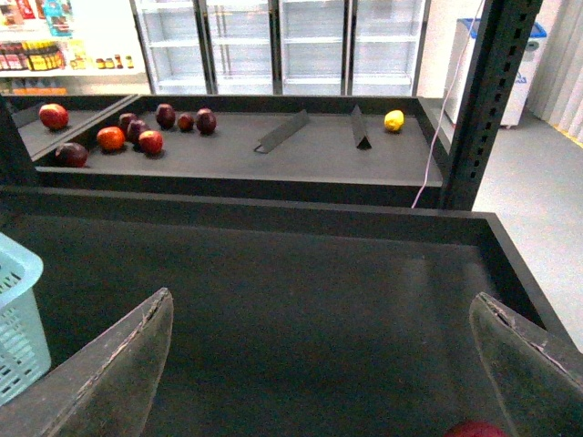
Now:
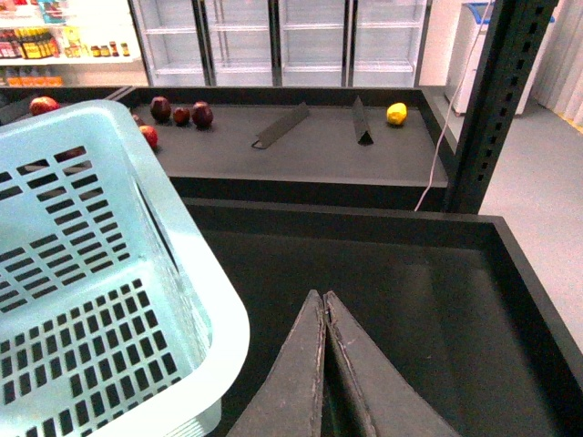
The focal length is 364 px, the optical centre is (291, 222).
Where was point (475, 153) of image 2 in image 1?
[467, 152]
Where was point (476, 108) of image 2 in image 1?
[468, 109]
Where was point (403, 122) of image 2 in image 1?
[400, 128]
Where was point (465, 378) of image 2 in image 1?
[459, 361]
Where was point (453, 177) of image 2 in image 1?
[447, 177]
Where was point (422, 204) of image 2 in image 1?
[418, 202]
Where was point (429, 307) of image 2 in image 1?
[425, 297]
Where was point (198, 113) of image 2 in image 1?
[201, 119]
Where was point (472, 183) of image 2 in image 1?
[465, 181]
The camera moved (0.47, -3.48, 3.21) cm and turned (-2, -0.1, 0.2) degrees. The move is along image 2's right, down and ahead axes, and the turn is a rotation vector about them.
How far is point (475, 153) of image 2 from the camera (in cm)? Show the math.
Match in image 1: (467, 152)
Lens distortion: small
With the camera's turn undone = (467, 152) rotated by (2, 0.1, -0.2) degrees = (469, 138)
Disparity in y = 138 - 153 = -15 px
Pixels from centre = 138 - 222 = -84 px
Depth = (focal length · move down - pixels from centre · move ahead) / disparity = (364 · (-3.48) - (-84) · 3.21) / (-15) = (-1266.72 - (-269.64)) / (-15) = -997.08 / (-15) = 66.5 cm
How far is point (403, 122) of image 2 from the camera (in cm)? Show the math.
Match in image 1: (400, 128)
Lens distortion: small
With the camera's turn undone = (400, 128) rotated by (2, 0.1, -0.2) degrees = (401, 114)
Disparity in y = 114 - 122 = -8 px, too small to triangulate
Depth ≈ 127.0 cm
